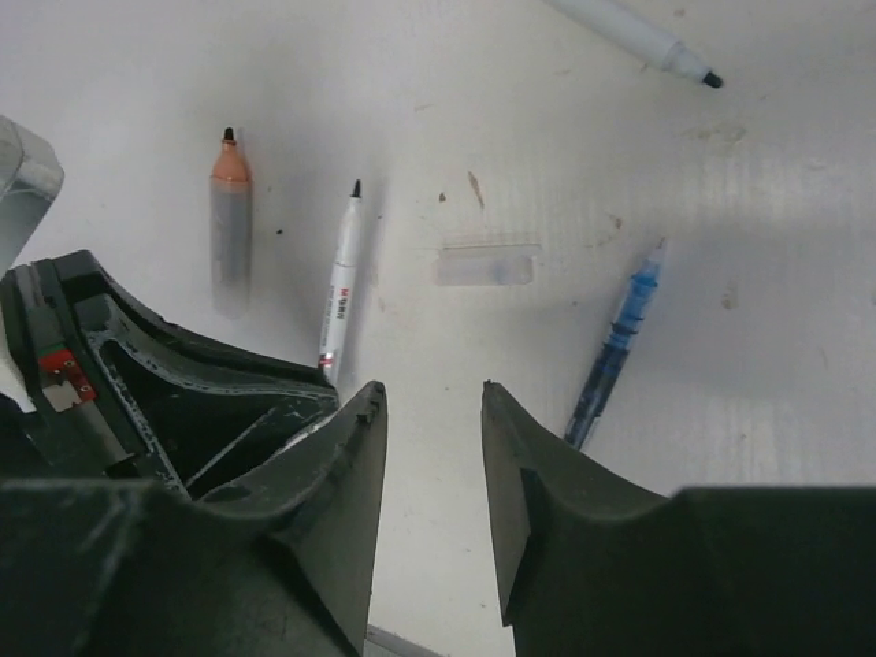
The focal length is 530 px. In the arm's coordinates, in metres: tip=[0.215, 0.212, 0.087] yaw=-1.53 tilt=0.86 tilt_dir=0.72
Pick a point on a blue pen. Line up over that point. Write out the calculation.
Blue pen: pixel (646, 279)
Where the gripper would land: (545, 342)
Error right in the picture ≈ 0.037 m
Error up in the picture ≈ 0.028 m
Picture right, in the arm's axes = (cos(yaw), sin(yaw)) = (cos(-1.53), sin(-1.53)) = (0.041, -0.999)
Picture up, in the arm's axes = (-sin(yaw), cos(yaw)) = (0.999, 0.041)
Move = error right × picture right + error up × picture up = 0.037 × (0.041, -0.999) + 0.028 × (0.999, 0.041) = (0.029, -0.036) m
Goal = tip + move = (0.215, 0.212) + (0.029, -0.036) = (0.244, 0.176) m
Length of the move = √(0.029² + (-0.036)²) = 0.046 m
Already lined up (within 0.02 m)? 0.046 ≥ 0.02, so no
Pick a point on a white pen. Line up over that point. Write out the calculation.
White pen: pixel (336, 320)
Where the gripper would land: (545, 342)
Error right in the picture ≈ -0.097 m
Error up in the picture ≈ -0.001 m
Picture right, in the arm's axes = (cos(yaw), sin(yaw)) = (cos(-1.53), sin(-1.53)) = (0.041, -0.999)
Picture up, in the arm's axes = (-sin(yaw), cos(yaw)) = (0.999, 0.041)
Move = error right × picture right + error up × picture up = -0.097 × (0.041, -0.999) + (-0.001) × (0.999, 0.041) = (-0.005, 0.097) m
Goal = tip + move = (0.215, 0.212) + (-0.005, 0.097) = (0.210, 0.309) m
Length of the move = √((-0.005)² + 0.097²) = 0.097 m
Already lined up (within 0.02 m)? 0.097 ≥ 0.02, so no
